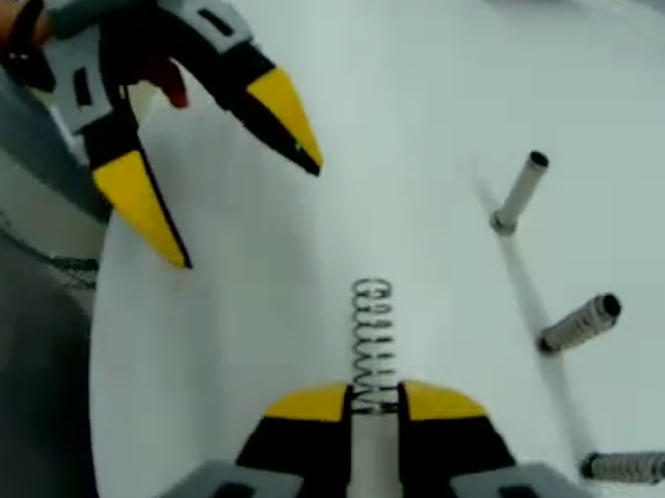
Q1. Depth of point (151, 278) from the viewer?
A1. The camera sees point (151, 278) at a depth of 18.8 centimetres.

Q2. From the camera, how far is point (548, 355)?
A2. The scene depth at point (548, 355) is 15.0 centimetres.

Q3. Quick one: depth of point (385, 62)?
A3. In this image, the depth of point (385, 62) is roughly 27.6 centimetres.

